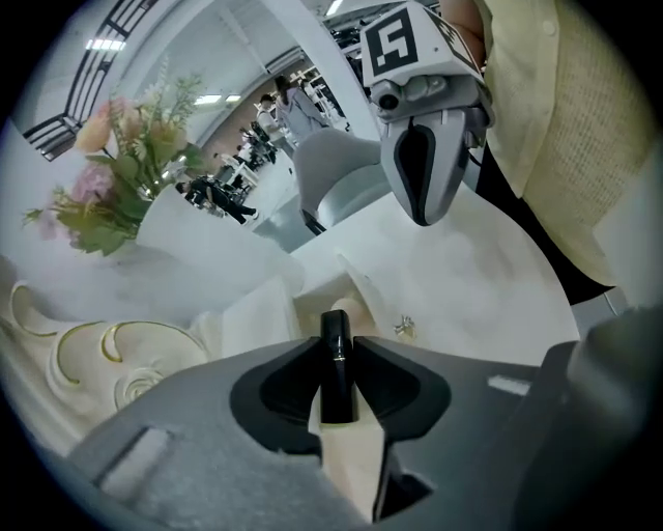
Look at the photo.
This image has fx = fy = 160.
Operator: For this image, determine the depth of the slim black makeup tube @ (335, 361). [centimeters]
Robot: 9.8 centimeters
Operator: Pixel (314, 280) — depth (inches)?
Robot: 10.4 inches
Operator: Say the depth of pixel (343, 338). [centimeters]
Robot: 10.9 centimeters
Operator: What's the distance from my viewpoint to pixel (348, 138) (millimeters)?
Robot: 644 millimeters
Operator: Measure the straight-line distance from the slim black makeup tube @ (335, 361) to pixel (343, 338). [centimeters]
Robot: 1.8 centimeters
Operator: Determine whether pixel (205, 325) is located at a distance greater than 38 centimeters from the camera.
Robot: No
